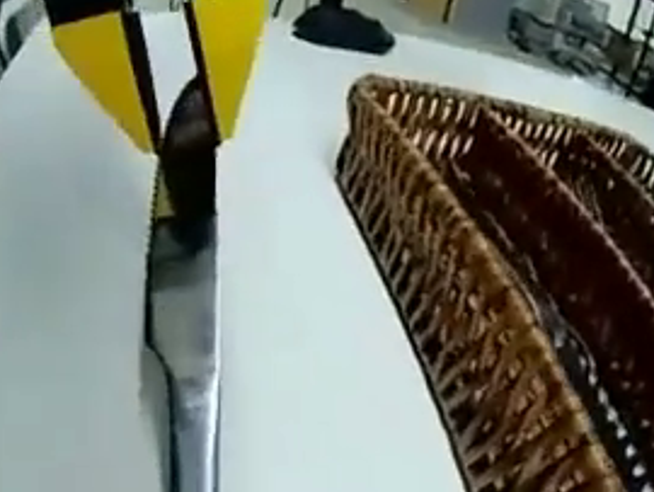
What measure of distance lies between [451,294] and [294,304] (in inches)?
2.38

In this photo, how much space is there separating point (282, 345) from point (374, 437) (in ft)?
0.15

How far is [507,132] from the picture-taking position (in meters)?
0.26

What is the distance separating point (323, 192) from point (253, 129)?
7.2cm

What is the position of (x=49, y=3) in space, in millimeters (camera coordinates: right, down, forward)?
(-69, -69, 113)

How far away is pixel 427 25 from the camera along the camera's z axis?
176.21 inches

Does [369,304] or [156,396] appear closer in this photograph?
[156,396]

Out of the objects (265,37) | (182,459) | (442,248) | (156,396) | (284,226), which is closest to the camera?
(182,459)

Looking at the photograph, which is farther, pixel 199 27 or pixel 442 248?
pixel 442 248

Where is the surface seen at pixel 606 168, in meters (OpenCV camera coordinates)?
(0.180, -0.052, 0.288)

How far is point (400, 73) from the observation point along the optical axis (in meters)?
0.46

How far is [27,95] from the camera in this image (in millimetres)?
294

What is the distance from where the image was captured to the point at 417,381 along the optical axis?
0.590 ft

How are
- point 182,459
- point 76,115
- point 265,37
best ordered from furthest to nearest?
1. point 265,37
2. point 76,115
3. point 182,459

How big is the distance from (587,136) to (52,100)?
348 mm

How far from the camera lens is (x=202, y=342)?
148 millimetres

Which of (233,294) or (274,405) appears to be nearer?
(274,405)

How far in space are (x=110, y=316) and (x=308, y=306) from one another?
0.07 meters

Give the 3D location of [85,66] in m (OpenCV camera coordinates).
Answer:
(-0.062, -0.051, 0.123)

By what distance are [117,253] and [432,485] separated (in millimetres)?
147

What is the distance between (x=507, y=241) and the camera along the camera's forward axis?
0.26m

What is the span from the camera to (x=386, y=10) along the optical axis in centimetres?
456.9

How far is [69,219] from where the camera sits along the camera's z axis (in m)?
0.20
